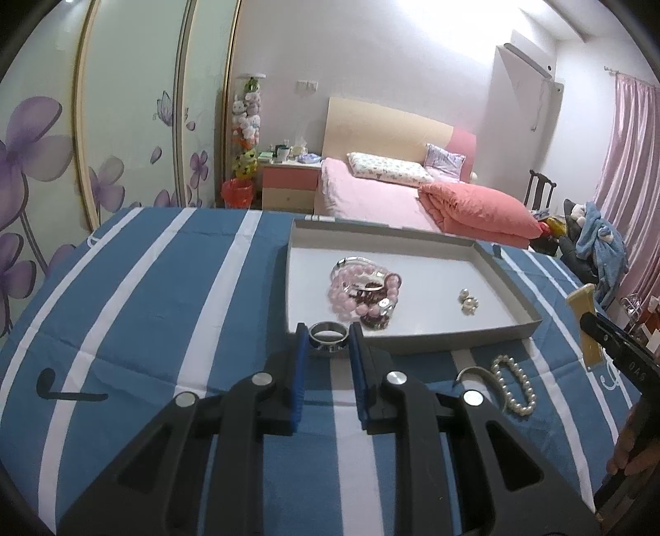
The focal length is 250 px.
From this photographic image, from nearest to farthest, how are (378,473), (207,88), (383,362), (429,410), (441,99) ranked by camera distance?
(429,410), (383,362), (378,473), (207,88), (441,99)

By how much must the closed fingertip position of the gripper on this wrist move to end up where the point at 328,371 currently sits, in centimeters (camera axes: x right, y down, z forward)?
(-0.1, 5.3, 7.8)

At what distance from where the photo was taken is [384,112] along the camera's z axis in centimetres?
183.7

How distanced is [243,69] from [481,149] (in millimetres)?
2394

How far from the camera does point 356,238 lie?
374 mm

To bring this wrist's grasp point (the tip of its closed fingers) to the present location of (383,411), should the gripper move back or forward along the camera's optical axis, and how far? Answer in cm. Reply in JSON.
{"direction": "back", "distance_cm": 6.2}

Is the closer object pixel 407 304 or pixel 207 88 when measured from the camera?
pixel 407 304

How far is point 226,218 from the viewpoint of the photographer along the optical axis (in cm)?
40.3

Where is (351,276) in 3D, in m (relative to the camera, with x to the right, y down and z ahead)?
(0.027, 0.008, 0.311)

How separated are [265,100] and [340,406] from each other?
2.26 metres

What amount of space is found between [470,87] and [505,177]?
112.1cm

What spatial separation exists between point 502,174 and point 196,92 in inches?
118.06

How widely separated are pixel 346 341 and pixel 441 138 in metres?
2.44

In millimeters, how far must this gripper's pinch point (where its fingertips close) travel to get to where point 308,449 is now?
98

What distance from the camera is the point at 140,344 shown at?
0.19m

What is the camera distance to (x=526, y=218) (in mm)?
1132

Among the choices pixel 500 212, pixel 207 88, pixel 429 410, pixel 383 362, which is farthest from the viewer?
pixel 207 88

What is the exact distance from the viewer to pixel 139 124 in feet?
2.45

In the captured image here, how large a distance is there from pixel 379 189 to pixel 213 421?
167.6cm

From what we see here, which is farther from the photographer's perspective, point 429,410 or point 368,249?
point 368,249

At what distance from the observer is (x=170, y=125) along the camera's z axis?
101.4 cm

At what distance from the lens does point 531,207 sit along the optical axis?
203.1 cm

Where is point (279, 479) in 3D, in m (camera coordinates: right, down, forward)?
(-0.034, 0.143, 0.126)

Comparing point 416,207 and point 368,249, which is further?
point 416,207

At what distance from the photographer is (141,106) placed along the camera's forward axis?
711 millimetres

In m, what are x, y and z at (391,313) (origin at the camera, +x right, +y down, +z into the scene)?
(0.069, 0.049, 0.276)

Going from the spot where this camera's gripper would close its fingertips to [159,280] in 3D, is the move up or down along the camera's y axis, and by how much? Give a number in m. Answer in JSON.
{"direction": "up", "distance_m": 0.021}
